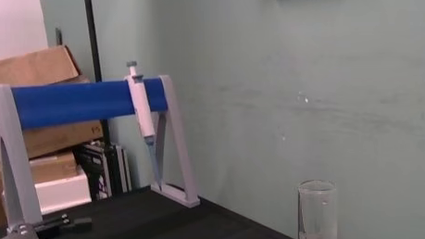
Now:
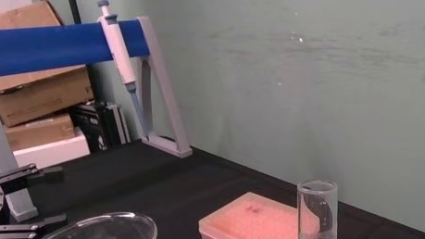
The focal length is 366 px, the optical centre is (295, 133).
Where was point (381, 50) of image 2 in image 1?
[380, 115]
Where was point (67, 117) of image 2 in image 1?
[70, 155]
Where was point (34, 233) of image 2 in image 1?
out of view
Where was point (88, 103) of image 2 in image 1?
[92, 143]
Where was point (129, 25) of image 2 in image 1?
[152, 83]
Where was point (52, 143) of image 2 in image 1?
[53, 181]
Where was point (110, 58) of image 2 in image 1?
[132, 113]
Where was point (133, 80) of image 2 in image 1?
[152, 133]
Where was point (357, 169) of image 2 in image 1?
[355, 224]
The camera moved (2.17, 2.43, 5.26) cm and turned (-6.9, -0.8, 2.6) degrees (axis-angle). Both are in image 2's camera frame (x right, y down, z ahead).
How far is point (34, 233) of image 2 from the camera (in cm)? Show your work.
Same point in image 1: out of view, so can't triangulate
Depth ≈ 33.9 cm
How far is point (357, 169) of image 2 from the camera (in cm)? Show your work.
Same point in image 1: (355, 224)
Lens distortion: small
Without the rotation = (355, 224) rotated by (6.9, 0.8, -2.6) degrees = (362, 176)
Disparity in y = 176 - 169 = 7 px, too small to triangulate
Depth ≈ 86.2 cm
